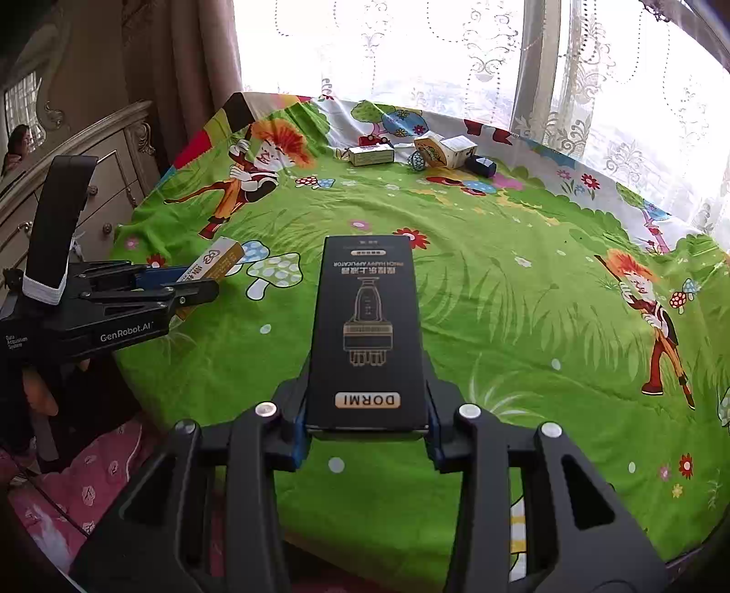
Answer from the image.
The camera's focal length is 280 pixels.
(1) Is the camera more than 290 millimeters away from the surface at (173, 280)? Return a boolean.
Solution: False
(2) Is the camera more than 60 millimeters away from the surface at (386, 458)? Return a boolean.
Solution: True
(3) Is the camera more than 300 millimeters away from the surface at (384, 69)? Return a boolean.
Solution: True
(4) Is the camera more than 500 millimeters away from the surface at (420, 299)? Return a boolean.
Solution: False
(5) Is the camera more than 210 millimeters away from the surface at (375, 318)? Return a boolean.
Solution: False
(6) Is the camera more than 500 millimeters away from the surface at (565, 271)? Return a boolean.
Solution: False
